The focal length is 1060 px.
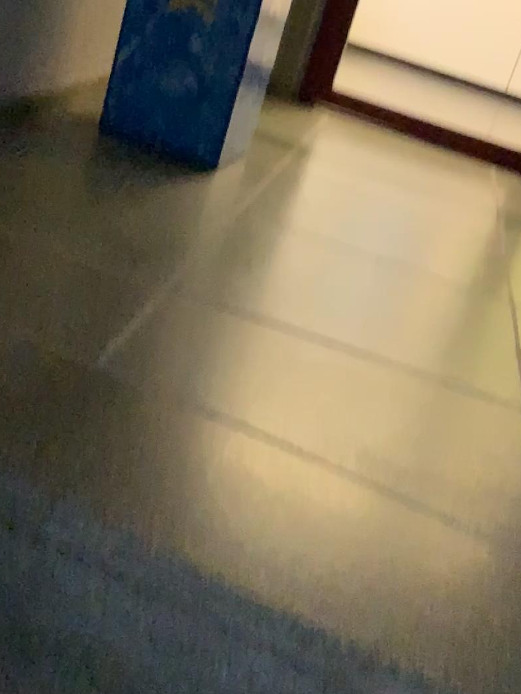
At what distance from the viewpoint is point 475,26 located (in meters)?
4.36

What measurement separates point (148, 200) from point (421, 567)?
1.42m

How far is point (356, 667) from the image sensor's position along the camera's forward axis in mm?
1201

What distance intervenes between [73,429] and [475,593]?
58 cm

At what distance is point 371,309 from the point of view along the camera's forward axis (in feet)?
7.43

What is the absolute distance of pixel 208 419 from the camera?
1.60 m

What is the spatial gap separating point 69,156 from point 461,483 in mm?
1489

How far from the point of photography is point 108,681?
1.26m

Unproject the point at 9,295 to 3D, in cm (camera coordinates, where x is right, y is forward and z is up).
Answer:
(-43, 182, 9)

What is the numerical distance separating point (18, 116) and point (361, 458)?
5.53ft

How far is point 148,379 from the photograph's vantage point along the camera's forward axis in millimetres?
1664

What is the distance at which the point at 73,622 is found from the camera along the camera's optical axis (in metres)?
1.33

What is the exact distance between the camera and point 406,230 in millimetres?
2989

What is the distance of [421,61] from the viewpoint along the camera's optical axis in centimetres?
443

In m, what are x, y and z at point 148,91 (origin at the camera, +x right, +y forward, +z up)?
(-0.31, 2.95, 0.71)

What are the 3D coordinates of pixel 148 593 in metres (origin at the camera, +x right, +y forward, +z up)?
(-0.14, 1.31, -0.30)
